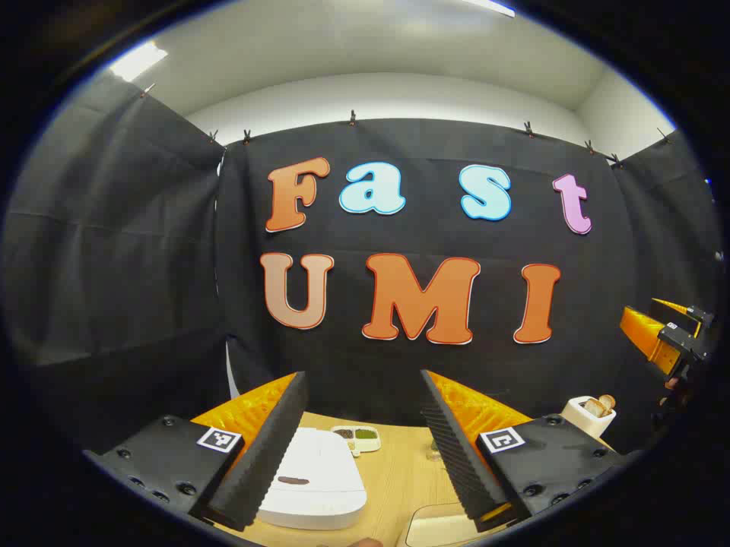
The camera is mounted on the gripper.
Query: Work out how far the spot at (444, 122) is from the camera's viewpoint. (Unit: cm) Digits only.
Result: 76.9
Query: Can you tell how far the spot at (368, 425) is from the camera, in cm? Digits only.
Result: 71.8
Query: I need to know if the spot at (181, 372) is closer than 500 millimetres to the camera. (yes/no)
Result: No.
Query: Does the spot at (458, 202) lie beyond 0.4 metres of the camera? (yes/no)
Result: Yes.
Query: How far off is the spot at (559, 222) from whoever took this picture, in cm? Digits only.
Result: 61.6
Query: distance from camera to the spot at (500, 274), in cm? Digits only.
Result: 66.5
